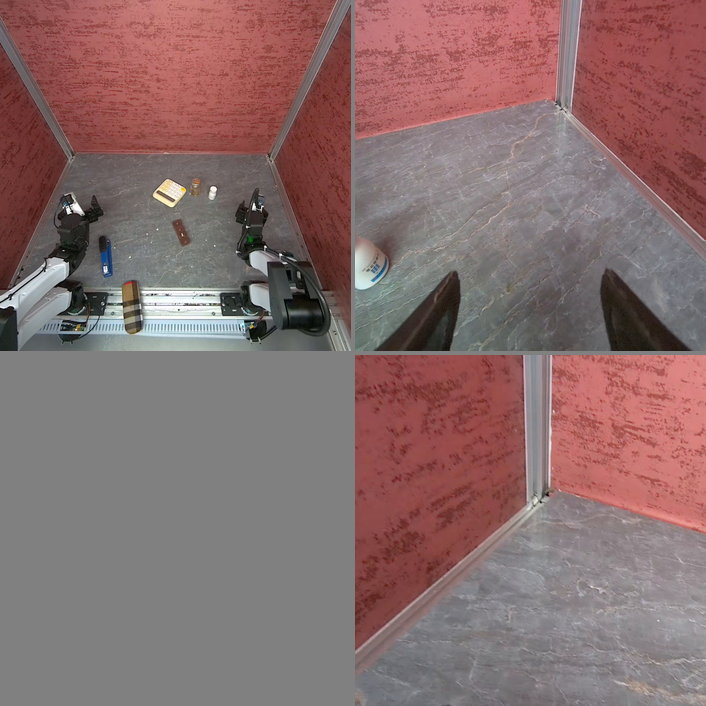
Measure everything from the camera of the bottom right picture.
**Which is the more faraway one, point (360, 438) or point (594, 572)?**
Point (594, 572)

**Point (693, 699) is less than 60 cm from camera, true?**
Yes

**distance from camera to point (559, 375)?**
52.1 cm

**Point (437, 480) vs point (529, 486): is the first one nearer the camera?**
Yes

**i need the depth for point (508, 593)**
37.5 cm

